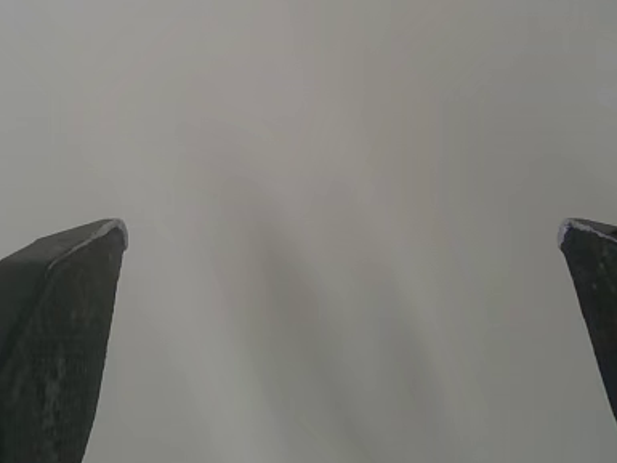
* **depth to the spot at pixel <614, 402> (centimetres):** 9.0
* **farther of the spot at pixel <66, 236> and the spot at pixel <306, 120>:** spot at pixel <306, 120>
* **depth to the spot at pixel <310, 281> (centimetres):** 16.3
